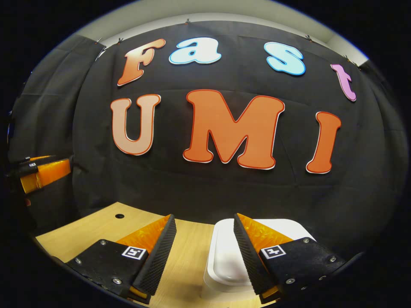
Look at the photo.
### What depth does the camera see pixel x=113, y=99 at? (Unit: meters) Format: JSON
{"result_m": 0.53}

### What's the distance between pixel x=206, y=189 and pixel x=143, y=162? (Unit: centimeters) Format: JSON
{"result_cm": 32}

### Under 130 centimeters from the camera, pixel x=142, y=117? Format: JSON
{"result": true}

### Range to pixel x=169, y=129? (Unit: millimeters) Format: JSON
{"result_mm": 515}

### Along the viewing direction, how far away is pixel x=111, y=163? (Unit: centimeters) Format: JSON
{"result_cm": 63}

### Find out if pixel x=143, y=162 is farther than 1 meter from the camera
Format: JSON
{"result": false}

